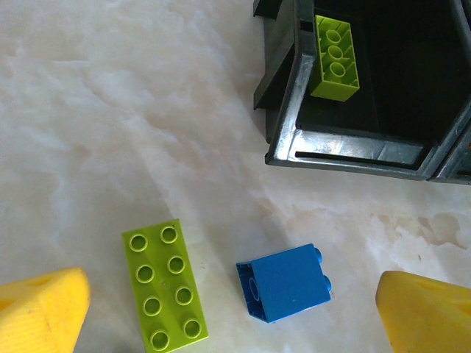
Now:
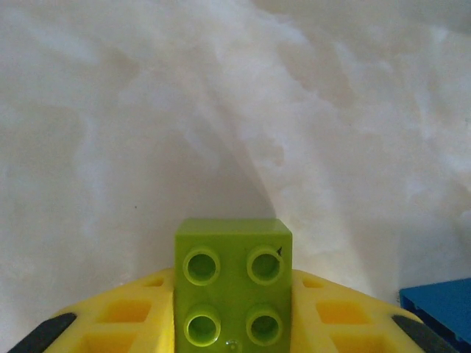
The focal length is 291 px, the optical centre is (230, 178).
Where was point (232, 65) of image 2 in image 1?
[140, 151]
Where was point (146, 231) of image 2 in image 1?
[90, 237]
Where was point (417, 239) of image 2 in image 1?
[243, 233]
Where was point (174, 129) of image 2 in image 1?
[110, 182]
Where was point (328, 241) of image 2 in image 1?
[196, 237]
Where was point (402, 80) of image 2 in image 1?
[225, 157]
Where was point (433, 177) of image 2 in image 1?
[246, 201]
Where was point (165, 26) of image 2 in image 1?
[106, 133]
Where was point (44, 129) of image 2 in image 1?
[33, 183]
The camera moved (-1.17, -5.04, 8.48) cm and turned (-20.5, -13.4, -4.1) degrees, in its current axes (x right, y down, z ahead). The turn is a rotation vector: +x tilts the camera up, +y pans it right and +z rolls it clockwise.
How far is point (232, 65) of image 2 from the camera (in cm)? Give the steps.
Match in image 1: (140, 151)
Lens distortion: small
With the camera's turn undone = (140, 151) rotated by (20.5, 13.4, 4.1) degrees = (212, 36)
Shift in y = 36 - 65 = -29 px
Pixels from centre = 36 - 178 = -142 px
Depth = (focal length * move down - pixels from centre * move ahead) / shift = (291 * (-5.04) - (-142) * 8.48) / (-29) = (-1466.64 - (-1204.16)) / (-29) = -262.48 / (-29) = 9.1 cm
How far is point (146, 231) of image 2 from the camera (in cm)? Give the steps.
Match in image 1: (90, 237)
Lens distortion: small
With the camera's turn undone = (90, 237) rotated by (20.5, 13.4, 4.1) degrees = (167, 124)
Shift in y = 124 - 231 = -107 px
Pixels from centre = 124 - 178 = -54 px
Depth = (focal length * move down - pixels from centre * move ahead) / shift = (291 * (-5.04) - (-54) * 8.48) / (-107) = (-1466.64 - (-457.92)) / (-107) = -1008.72 / (-107) = 9.4 cm
